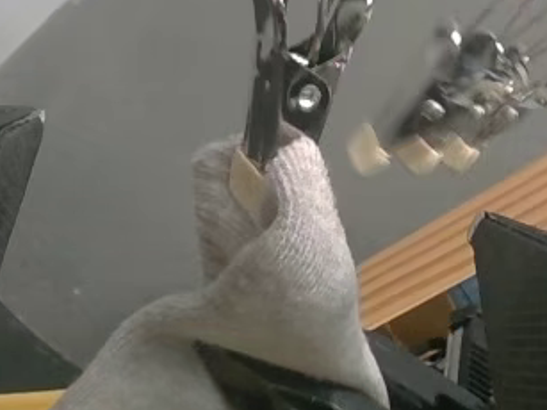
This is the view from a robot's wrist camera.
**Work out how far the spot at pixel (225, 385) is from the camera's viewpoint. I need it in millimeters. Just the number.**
139

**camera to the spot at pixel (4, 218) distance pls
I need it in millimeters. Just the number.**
83

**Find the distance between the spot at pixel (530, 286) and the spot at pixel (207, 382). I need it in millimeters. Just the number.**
68

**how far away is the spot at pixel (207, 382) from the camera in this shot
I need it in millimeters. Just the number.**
139

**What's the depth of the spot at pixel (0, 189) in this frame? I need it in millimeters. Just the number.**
79

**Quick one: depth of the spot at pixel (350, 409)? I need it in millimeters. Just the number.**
134

